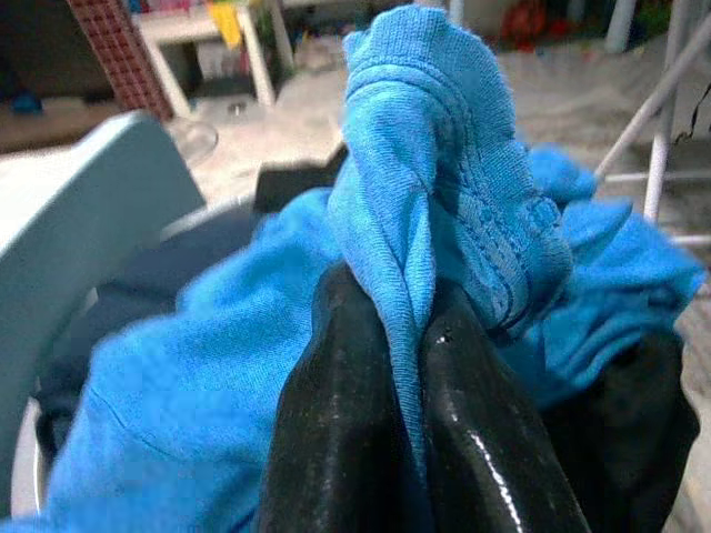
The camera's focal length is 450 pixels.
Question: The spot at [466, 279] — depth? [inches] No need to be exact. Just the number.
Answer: 4

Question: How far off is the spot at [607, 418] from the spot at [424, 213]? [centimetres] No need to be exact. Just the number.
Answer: 16

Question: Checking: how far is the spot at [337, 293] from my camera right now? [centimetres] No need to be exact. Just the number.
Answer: 8

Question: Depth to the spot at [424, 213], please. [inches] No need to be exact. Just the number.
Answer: 3

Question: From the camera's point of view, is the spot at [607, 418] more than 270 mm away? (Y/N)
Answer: N.

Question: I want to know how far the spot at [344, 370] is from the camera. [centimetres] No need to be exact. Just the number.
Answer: 6

